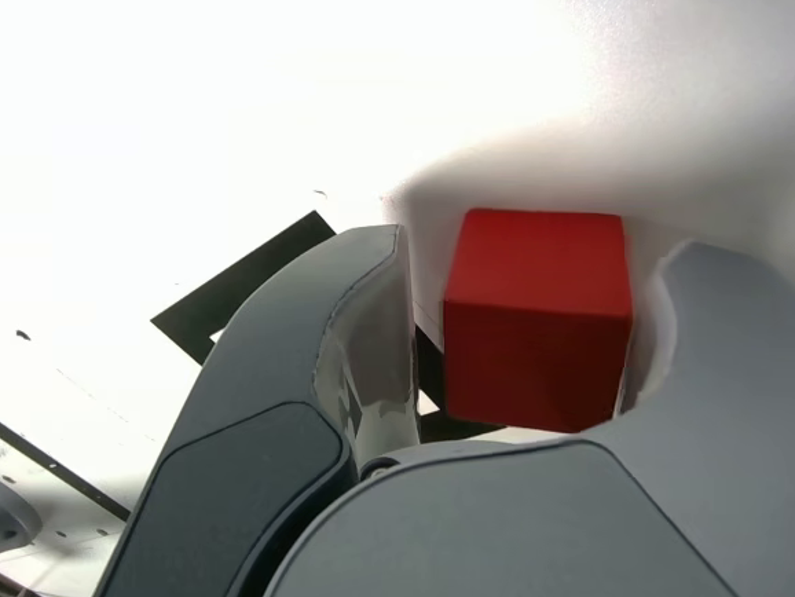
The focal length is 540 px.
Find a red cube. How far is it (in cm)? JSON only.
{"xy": [537, 296], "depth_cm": 11.5}
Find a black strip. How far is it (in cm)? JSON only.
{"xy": [103, 500], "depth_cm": 33.5}
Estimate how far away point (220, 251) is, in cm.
17.9
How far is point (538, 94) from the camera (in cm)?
12.4
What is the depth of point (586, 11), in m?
0.111
